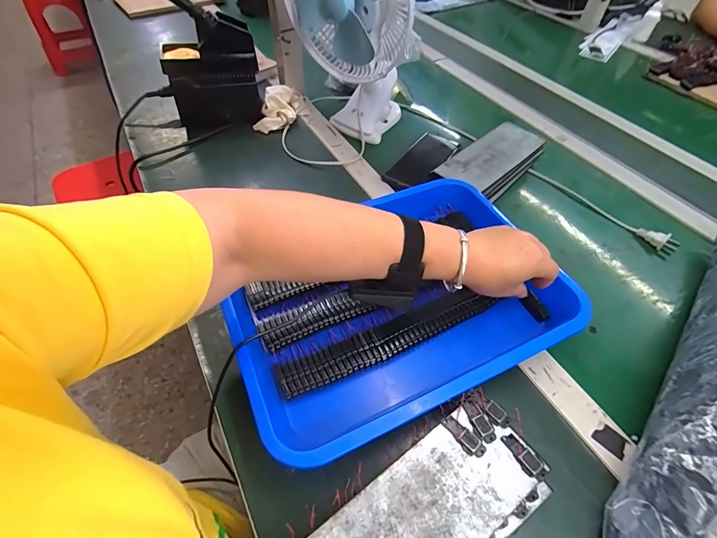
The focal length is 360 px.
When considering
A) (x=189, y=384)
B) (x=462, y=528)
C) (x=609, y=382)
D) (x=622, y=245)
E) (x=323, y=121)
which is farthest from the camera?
(x=189, y=384)

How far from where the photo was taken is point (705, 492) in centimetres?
28.7

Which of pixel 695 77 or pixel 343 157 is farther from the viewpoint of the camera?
pixel 695 77

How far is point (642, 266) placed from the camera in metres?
0.506

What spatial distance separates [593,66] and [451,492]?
1336mm

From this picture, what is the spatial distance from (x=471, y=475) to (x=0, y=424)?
29.7 centimetres

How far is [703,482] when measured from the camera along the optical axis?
0.945 feet

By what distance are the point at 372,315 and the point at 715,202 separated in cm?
66.9

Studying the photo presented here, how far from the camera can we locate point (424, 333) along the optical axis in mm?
396

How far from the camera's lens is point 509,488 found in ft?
0.943

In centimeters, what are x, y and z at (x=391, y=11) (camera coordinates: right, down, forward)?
(4.7, -36.3, 51.3)

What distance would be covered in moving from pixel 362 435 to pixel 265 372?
11.7cm

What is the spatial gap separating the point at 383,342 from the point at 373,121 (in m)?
0.439

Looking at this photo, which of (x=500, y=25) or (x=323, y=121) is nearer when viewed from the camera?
(x=323, y=121)

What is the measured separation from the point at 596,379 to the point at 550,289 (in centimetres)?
10.8

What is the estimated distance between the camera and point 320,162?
0.601 meters

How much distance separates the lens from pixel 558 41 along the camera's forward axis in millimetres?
1160

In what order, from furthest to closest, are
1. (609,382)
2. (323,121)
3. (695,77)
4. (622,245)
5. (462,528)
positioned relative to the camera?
(695,77)
(323,121)
(622,245)
(609,382)
(462,528)

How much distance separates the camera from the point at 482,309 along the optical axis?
0.422 meters

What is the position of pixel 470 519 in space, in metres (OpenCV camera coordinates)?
(0.084, 0.189, 0.273)

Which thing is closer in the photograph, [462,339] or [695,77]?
[462,339]

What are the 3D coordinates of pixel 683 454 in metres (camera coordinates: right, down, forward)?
(0.265, 0.151, 0.296)

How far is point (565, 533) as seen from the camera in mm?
303
